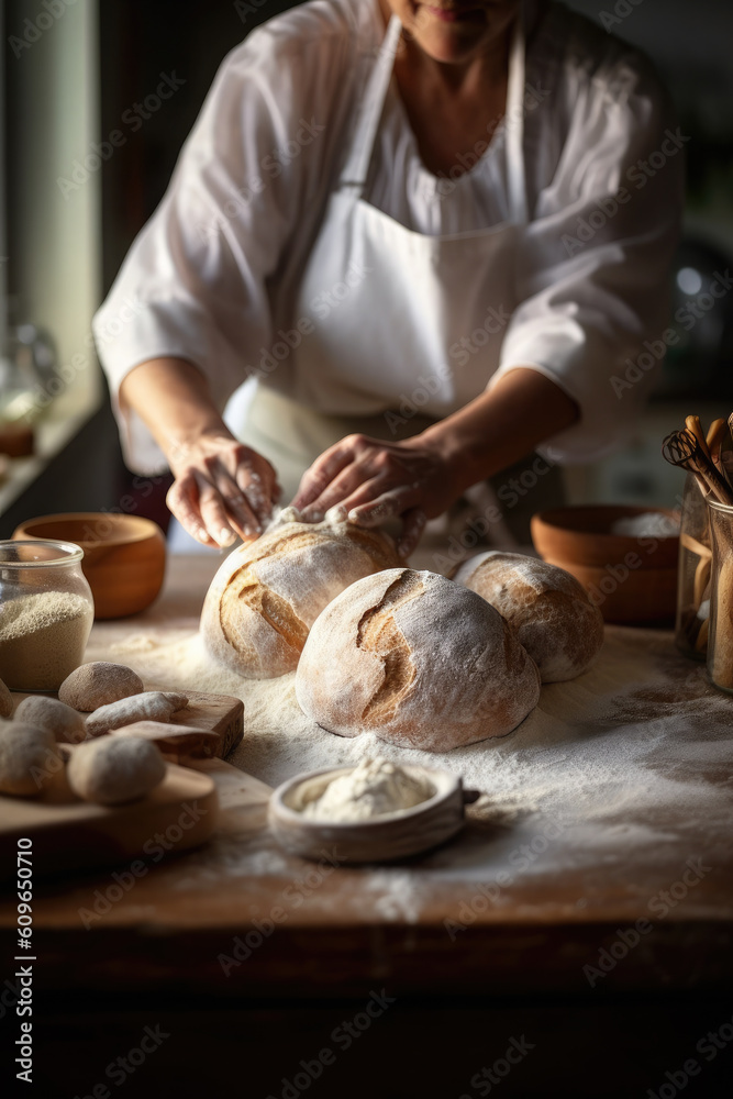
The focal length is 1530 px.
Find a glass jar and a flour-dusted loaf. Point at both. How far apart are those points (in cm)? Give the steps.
Glass jar: pixel (692, 573), depth ≈ 129.9 cm
Flour-dusted loaf: pixel (414, 665), depth ≈ 111.9 cm
Difference across the image ≈ 25.0 cm
Depth difference = 129.9 - 111.9 = 18.0 cm
Distance = √(difference across the image² + depth difference²) = √(25.0² + 18.0²) = 30.8 cm
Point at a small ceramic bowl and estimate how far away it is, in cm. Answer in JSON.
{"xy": [374, 830], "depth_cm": 97.4}
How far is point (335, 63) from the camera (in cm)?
161.8
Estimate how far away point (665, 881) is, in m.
0.986
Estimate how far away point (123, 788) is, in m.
0.975
